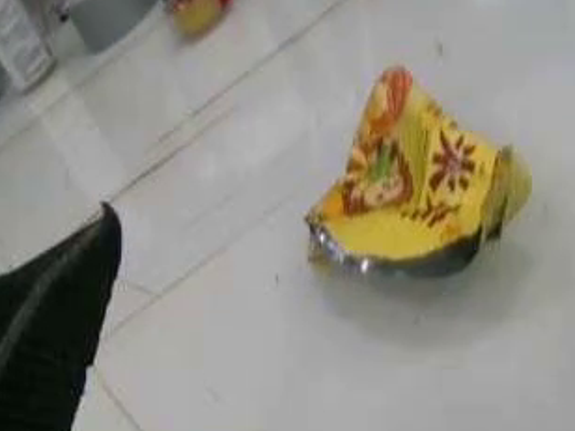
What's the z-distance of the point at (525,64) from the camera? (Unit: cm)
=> 29.5 cm.
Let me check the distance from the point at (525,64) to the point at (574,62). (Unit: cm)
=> 2.4 cm.
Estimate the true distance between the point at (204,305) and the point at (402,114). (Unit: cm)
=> 12.8 cm.
